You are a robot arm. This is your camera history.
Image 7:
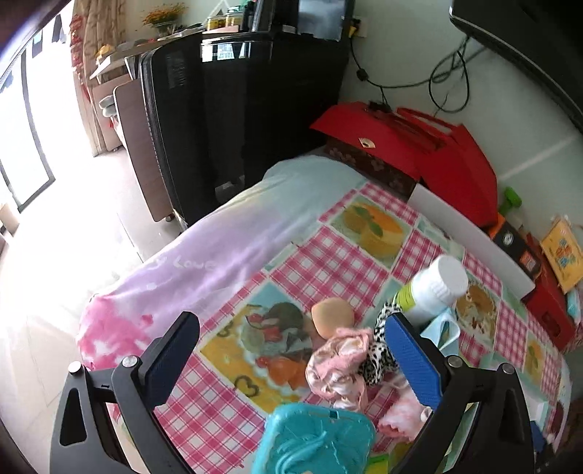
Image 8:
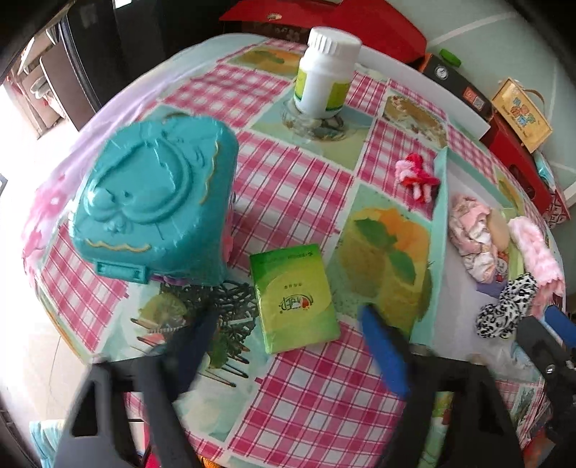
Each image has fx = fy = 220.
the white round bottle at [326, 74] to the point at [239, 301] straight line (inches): 8.5
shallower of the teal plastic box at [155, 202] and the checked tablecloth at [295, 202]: teal plastic box
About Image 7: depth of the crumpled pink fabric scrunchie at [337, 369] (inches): 7.2
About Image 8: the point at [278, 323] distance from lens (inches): 4.9
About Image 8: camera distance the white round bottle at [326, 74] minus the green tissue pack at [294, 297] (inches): 1.2
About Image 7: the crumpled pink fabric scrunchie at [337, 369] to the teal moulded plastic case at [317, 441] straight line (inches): 3.2
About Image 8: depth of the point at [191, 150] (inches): 3.2
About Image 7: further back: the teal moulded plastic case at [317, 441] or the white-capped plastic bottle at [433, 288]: white-capped plastic bottle
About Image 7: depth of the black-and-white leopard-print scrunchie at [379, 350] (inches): 7.3
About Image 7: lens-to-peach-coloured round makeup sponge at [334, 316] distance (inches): 9.5
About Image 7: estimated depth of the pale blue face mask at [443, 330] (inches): 6.9
